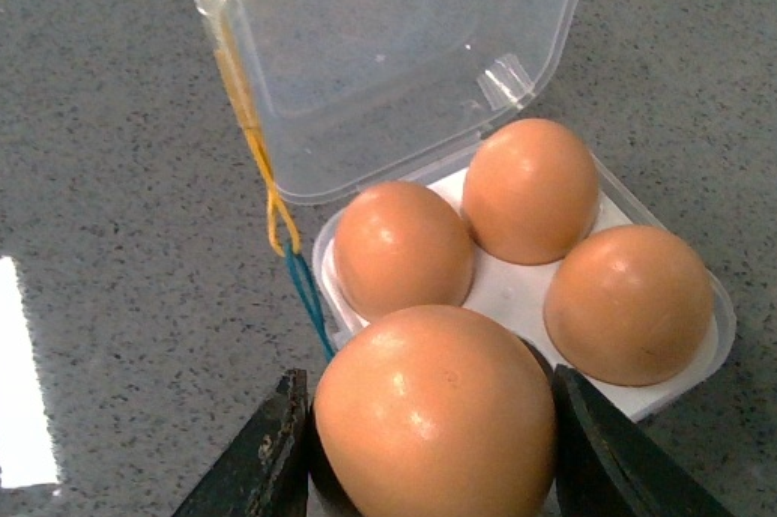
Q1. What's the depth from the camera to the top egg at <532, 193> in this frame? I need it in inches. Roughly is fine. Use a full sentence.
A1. The distance between the lens and the top egg at <532, 193> is 7 inches.

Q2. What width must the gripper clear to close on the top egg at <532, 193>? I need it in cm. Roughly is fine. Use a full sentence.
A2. The span of the top egg at <532, 193> from edge to edge is 4 centimetres.

